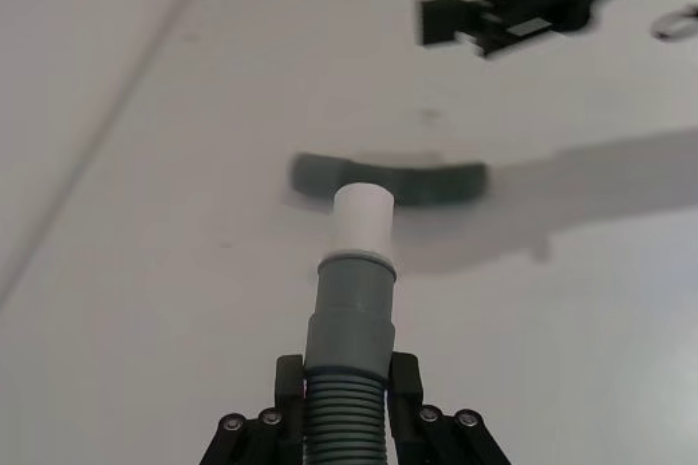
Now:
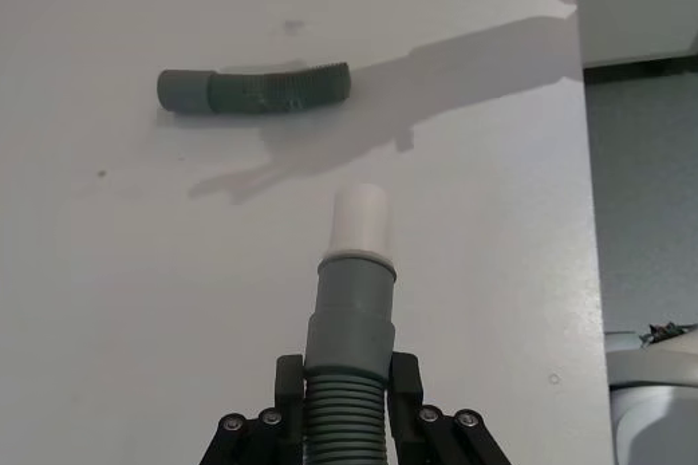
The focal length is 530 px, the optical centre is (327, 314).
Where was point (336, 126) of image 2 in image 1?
[468, 226]
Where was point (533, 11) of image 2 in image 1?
out of view
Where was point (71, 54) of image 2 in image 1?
[213, 125]
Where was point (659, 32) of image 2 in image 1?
out of view
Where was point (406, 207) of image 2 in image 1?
[537, 323]
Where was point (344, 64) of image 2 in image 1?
[483, 164]
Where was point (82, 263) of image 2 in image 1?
[196, 336]
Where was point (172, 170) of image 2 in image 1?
[294, 252]
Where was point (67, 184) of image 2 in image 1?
[193, 253]
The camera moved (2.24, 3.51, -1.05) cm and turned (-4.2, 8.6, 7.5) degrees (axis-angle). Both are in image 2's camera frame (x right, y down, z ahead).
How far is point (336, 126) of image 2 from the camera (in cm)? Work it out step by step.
Match in image 1: (468, 226)
Lens distortion: small
Corrected for the turn = (468, 226) rotated by (4.2, -8.6, -7.5) degrees = (372, 176)
Shift in y = 176 - 126 = 50 px
Pixels from centre = 176 - 314 = -138 px
Depth = (focal length × move down - pixels from centre × move ahead) / shift = (530 × 3.51 - (-138) × (-1.05)) / 50 = (1860.3 - 144.9) / 50 = 1715.4 / 50 = 34.3 cm
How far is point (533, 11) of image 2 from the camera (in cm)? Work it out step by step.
Match in image 1: out of view, so can't triangulate
Depth ≈ 36.1 cm
